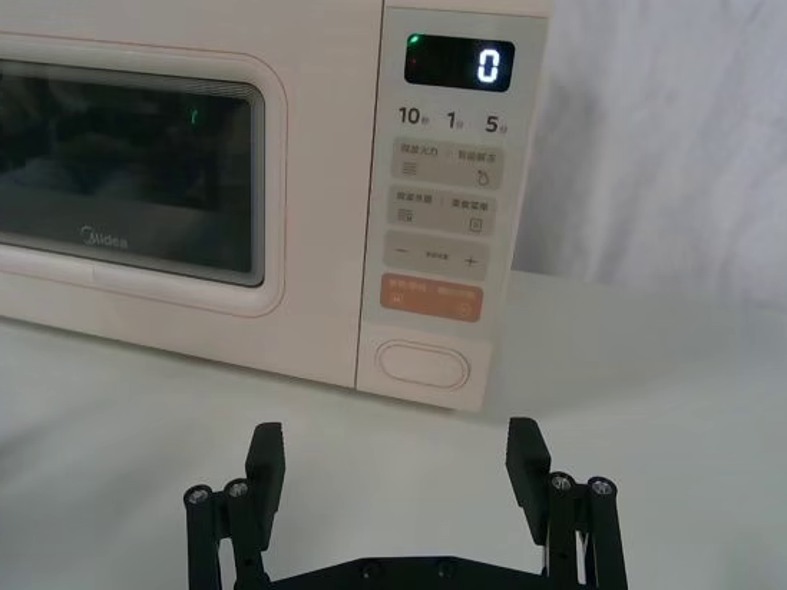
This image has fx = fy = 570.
the wide cream pill-shaped button at column 423, row 364 depth estimate - 34.6 centimetres
the wide cream pill-shaped button at column 423, row 364 major axis length - 5.8 centimetres
